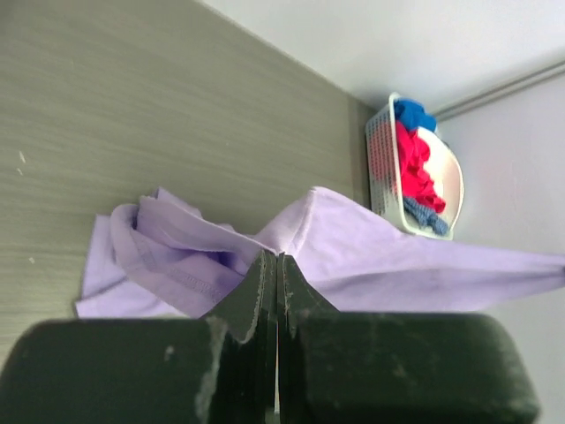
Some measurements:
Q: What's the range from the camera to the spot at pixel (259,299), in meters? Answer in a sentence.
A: The spot at pixel (259,299) appears at a camera distance of 0.088 m.
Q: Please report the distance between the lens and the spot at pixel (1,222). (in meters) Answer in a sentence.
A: In this image, the depth of the spot at pixel (1,222) is roughly 0.369 m.
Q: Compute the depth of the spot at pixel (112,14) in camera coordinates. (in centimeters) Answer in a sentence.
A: From where the picture was taken, the spot at pixel (112,14) is about 50.3 cm away.
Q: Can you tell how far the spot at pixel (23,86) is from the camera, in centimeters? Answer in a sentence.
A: The spot at pixel (23,86) appears at a camera distance of 40.9 cm.
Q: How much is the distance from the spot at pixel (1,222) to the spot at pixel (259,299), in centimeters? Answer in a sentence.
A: The segment joining the spot at pixel (1,222) and the spot at pixel (259,299) has a length of 41.0 cm.
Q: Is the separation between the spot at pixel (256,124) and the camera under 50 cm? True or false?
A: false
